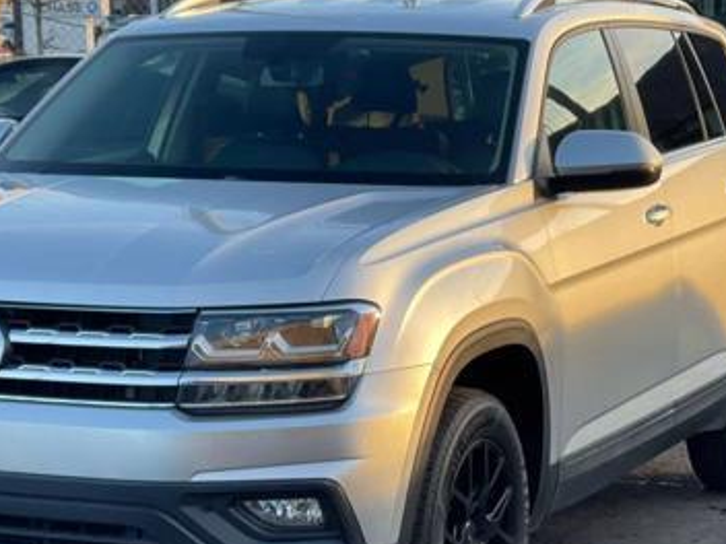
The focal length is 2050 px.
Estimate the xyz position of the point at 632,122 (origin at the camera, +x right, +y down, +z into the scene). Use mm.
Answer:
(867, -482, 6656)

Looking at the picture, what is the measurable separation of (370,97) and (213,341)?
5.27ft

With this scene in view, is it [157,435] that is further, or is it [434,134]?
[434,134]

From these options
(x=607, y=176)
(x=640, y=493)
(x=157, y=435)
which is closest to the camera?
(x=157, y=435)

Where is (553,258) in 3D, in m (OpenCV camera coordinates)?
(0.53, -0.04, 5.73)

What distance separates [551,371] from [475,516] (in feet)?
1.77

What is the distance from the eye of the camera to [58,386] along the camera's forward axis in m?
4.72

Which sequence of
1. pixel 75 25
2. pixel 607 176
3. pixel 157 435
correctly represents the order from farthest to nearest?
pixel 75 25
pixel 607 176
pixel 157 435

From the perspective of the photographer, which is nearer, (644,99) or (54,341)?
(54,341)

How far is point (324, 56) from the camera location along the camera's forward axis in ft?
20.4

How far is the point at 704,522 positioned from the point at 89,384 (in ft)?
10.3

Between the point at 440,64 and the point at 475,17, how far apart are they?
0.84ft

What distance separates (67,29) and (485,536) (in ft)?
145

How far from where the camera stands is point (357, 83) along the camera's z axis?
6130 millimetres

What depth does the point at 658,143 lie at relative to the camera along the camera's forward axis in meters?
6.84

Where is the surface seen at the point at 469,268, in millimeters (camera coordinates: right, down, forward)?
(269, -8, 5216)

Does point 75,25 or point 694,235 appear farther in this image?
point 75,25

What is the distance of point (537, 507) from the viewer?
5.73 m

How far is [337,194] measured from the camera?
18.4ft

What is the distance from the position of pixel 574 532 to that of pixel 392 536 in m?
2.32

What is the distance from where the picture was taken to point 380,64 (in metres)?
6.20

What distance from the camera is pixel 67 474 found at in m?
4.63

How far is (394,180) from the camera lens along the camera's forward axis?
5.82 meters
